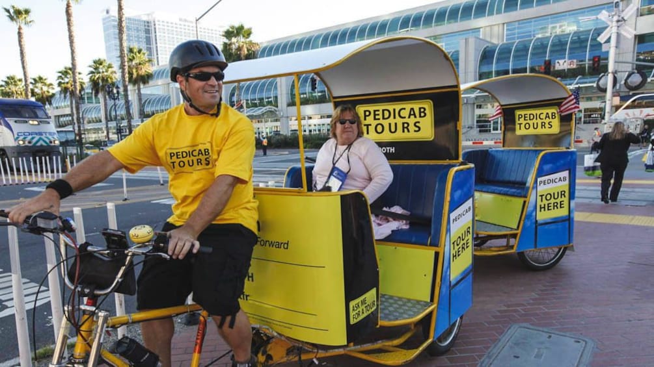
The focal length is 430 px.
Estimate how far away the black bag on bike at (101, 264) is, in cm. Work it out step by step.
Opposite edges: (67, 273), (135, 273)
True size: about 29.0 cm
Size in the image = 135 - 67 = 68 px
Distance = focal length * true size / size in the image = 430 * 29.0 / 68 = 183.4 cm
